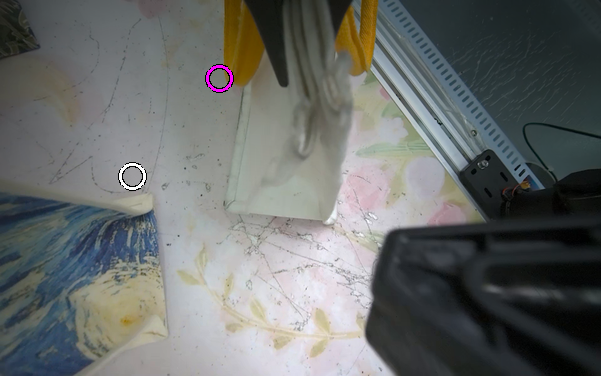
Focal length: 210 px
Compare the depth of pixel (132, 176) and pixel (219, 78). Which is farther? Pixel (219, 78) is further away.
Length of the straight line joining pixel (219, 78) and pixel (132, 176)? I get 16.4 cm.
